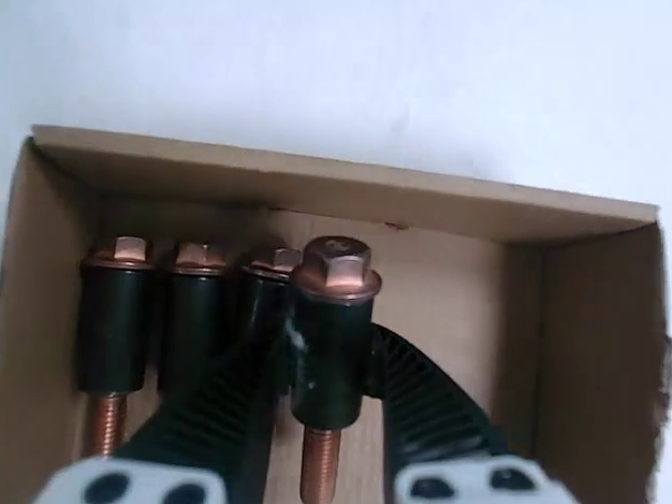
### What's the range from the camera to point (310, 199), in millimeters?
133 mm

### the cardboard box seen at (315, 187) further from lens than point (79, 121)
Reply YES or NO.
NO

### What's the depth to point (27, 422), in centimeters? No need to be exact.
12 cm

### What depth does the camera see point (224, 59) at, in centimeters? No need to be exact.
16 cm

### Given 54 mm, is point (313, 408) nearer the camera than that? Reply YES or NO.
NO

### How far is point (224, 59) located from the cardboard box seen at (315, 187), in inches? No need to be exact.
3 in

